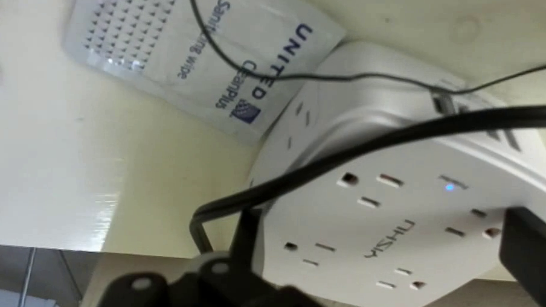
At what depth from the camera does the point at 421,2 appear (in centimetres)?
14.2

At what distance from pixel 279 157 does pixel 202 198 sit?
76 mm

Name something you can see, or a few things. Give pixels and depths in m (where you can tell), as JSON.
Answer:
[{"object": "thick black cable", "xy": [456, 125]}, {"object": "white decoder", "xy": [412, 205], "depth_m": 0.151}, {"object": "sanitizing wipe", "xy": [177, 61], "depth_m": 0.165}, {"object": "small blue light", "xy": [449, 187], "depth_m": 0.142}]

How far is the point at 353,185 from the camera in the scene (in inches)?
5.73

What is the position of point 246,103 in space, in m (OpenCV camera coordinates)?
(-0.010, -0.020, 0.176)

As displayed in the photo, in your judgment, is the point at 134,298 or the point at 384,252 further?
the point at 384,252

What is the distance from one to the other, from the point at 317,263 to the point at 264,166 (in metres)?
0.050

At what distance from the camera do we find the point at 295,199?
0.153 meters

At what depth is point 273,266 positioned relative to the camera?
0.189 metres

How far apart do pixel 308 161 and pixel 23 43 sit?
11.2 centimetres

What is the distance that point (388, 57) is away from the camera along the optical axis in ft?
0.488

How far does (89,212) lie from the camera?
23.4 centimetres

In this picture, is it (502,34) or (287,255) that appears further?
(287,255)

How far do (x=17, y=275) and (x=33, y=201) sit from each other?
1.648m

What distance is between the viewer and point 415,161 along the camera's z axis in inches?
5.29

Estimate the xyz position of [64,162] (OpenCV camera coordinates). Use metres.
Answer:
(-0.094, 0.004, 0.208)

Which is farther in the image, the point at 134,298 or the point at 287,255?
the point at 287,255

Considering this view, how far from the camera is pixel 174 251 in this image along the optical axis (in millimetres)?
255
